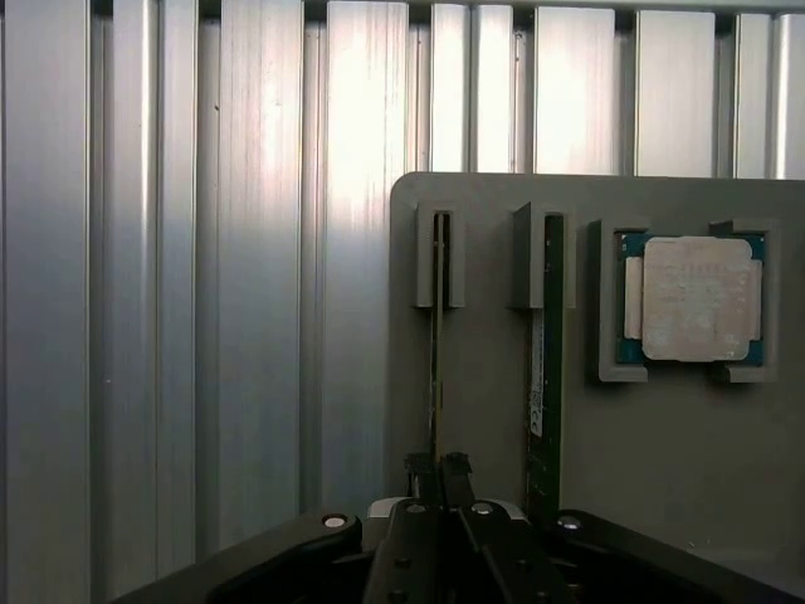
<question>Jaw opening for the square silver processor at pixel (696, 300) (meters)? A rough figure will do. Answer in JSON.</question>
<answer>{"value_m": 0.04}</answer>
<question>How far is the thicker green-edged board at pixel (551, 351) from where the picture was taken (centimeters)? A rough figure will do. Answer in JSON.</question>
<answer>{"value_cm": 16}</answer>
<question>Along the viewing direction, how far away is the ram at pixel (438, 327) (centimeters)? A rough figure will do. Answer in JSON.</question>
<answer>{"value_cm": 16}</answer>
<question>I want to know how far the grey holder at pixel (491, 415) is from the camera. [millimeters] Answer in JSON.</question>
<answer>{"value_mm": 182}</answer>
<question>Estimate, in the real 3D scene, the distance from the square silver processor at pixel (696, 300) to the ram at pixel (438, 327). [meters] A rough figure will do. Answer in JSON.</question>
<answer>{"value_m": 0.09}</answer>
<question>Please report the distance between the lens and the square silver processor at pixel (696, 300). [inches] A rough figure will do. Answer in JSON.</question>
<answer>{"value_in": 7}</answer>
